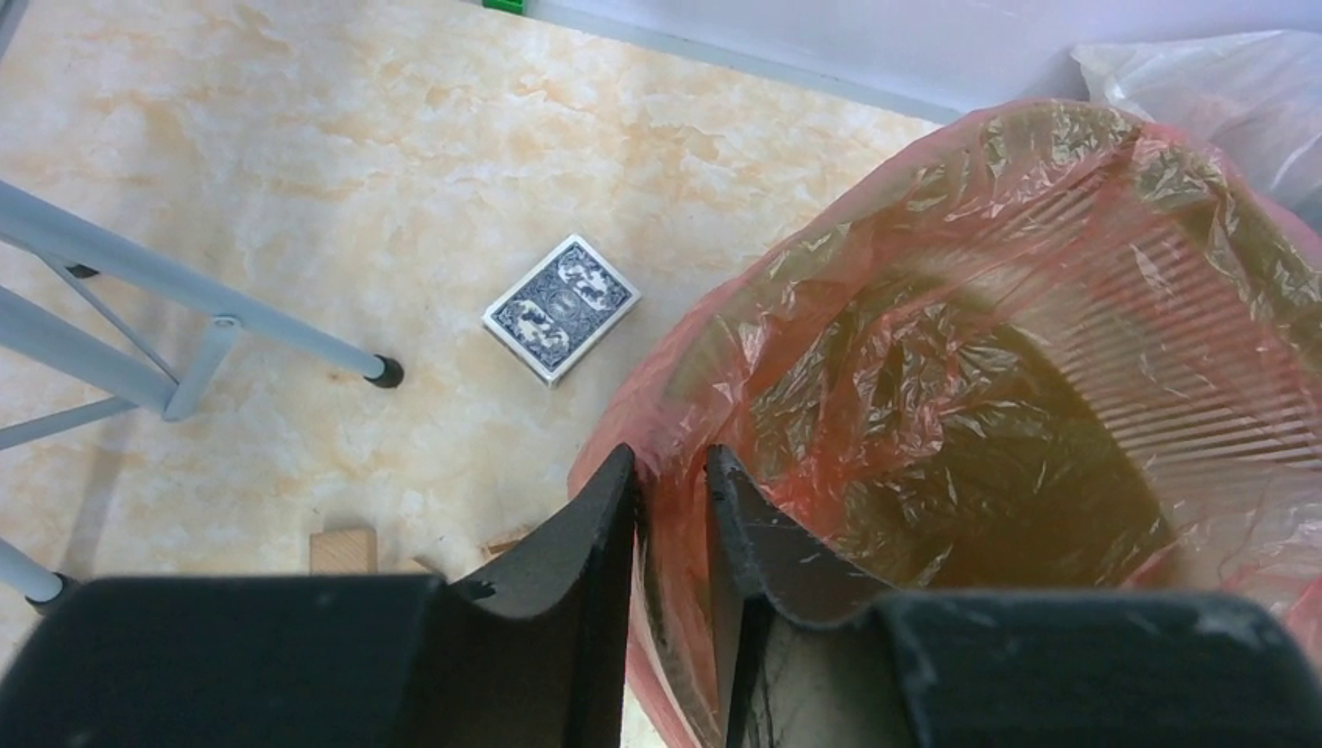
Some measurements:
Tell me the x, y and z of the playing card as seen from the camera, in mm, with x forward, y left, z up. (449, 79, 39)
